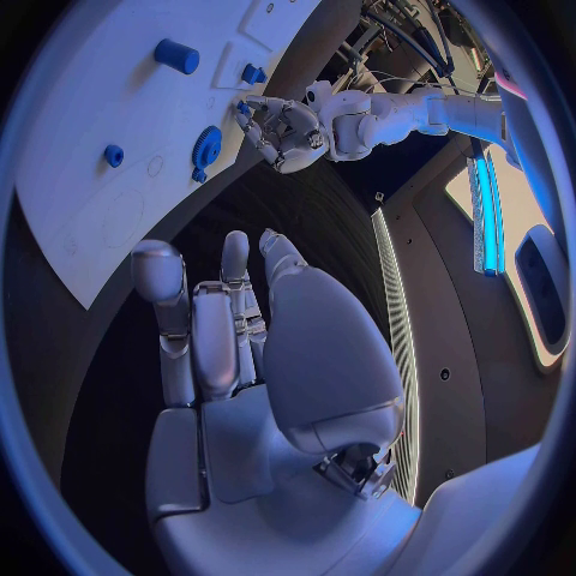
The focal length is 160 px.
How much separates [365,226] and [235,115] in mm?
2634

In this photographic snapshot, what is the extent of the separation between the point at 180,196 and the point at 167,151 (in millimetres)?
94

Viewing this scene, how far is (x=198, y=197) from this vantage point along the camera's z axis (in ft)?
1.03

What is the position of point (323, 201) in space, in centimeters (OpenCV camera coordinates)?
(42.0, -73.3, 158.4)

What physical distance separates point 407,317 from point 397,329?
174mm

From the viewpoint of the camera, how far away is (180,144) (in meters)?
0.15

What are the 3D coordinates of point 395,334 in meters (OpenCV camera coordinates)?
(1.406, 0.472, 1.715)

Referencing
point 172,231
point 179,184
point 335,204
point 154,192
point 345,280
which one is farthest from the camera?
point 335,204

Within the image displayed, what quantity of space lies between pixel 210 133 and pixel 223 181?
0.23m

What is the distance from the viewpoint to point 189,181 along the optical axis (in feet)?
0.74

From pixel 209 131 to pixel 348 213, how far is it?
2.17 m

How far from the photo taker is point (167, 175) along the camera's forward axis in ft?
0.55

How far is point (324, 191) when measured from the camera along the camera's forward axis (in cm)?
170.1

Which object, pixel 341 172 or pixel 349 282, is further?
pixel 341 172

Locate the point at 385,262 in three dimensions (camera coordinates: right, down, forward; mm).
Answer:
(1626, -322, 2258)

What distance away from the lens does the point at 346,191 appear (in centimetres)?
231.2

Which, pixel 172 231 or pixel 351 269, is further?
pixel 351 269

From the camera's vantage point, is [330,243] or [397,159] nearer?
[330,243]

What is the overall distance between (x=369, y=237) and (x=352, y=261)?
104.3cm

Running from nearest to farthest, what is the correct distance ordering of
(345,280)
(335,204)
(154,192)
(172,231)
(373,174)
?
1. (154,192)
2. (172,231)
3. (345,280)
4. (335,204)
5. (373,174)

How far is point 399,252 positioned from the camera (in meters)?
2.09

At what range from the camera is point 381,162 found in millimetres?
2239

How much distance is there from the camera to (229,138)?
0.852 feet
